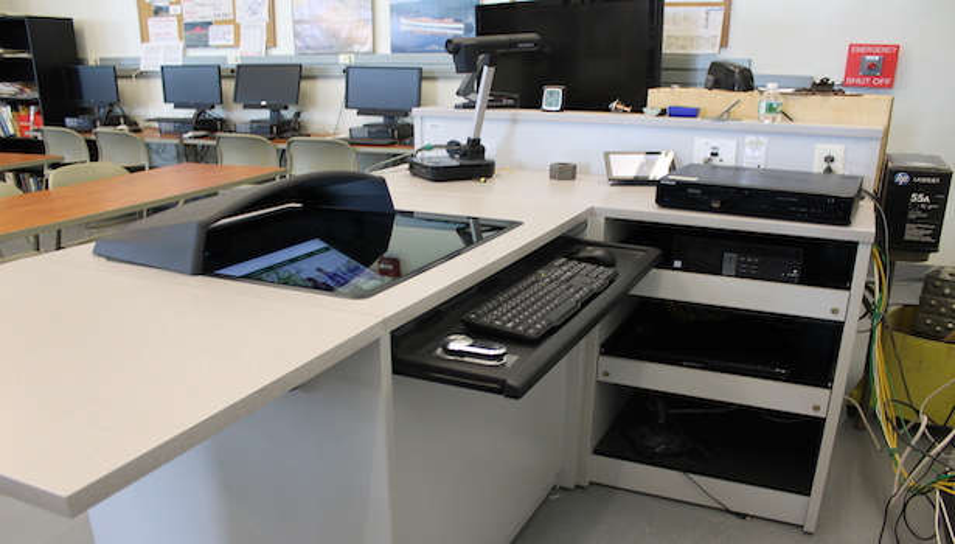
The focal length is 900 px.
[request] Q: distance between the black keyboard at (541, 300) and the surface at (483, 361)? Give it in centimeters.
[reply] 27.7 cm
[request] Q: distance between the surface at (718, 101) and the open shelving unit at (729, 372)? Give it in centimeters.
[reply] 94.6 cm
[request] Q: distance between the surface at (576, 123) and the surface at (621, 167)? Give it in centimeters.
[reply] 26.3 cm
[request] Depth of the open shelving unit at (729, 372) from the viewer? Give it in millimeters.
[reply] 2718 mm
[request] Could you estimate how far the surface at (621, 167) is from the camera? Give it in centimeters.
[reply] 297.6 cm
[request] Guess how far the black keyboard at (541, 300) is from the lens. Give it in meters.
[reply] 2.182 m
